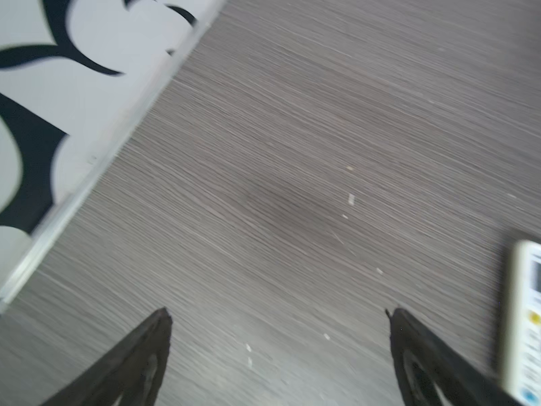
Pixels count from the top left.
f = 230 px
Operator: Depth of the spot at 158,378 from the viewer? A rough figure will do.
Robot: About 4 inches
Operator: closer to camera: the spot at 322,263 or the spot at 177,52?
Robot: The spot at 322,263
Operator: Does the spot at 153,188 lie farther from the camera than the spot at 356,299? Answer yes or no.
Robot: Yes
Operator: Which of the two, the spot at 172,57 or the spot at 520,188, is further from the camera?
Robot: The spot at 172,57
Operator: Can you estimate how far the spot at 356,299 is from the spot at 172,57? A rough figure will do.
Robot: About 13 inches
